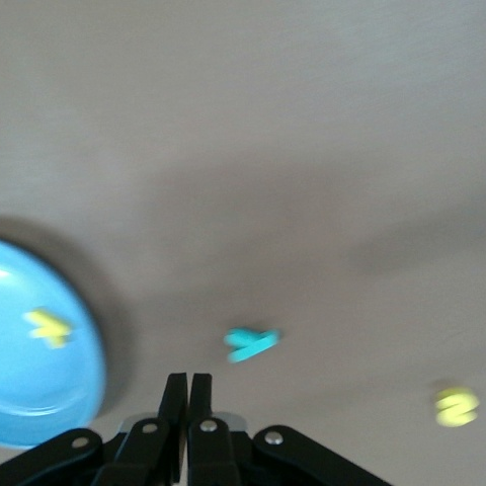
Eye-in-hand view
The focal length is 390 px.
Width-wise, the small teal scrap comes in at 19 mm.
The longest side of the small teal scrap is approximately 35 mm.
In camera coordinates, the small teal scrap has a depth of 279 mm.
